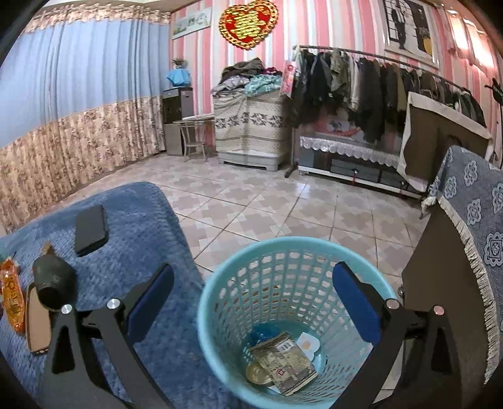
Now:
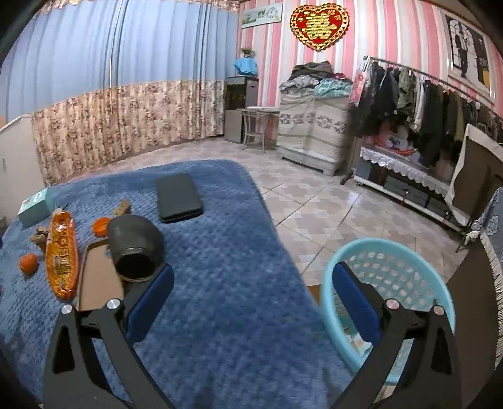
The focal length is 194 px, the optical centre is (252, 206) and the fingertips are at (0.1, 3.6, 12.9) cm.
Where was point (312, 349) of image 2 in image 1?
[187, 370]
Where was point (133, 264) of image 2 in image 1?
[46, 297]
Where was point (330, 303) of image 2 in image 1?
[203, 322]
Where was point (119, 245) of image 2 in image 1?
[38, 282]
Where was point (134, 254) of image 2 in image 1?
[44, 289]
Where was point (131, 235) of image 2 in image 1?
[45, 272]
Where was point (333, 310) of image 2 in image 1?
[205, 331]
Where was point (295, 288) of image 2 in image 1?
[175, 308]
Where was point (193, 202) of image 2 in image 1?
[100, 232]
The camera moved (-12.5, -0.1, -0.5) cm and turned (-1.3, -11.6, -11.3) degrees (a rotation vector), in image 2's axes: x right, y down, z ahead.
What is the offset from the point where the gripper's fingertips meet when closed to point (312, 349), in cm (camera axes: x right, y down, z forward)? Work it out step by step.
Same point in image 1: (187, 370)
Lens distortion: too large to triangulate
Estimated depth: about 14.9 cm
Right of the camera: about 6.0 cm
Down from the camera: about 14.4 cm
From the fingertips = (right, down, depth) - fingertips = (6.0, 14.4, 14.9) - (0.1, 3.6, 12.9) = (5.9, 10.8, 2.0) cm
Between the fingers? no
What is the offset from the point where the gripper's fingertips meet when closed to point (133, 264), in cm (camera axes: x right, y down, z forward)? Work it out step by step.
Same point in image 1: (46, 297)
Lens distortion: too large to triangulate
Estimated depth: about 20.4 cm
Right of the camera: about -15.1 cm
Down from the camera: about 7.3 cm
From the fingertips = (right, down, depth) - fingertips = (-15.1, 7.3, 20.4) - (0.1, 3.6, 12.9) = (-15.2, 3.7, 7.5) cm
Between the fingers? no
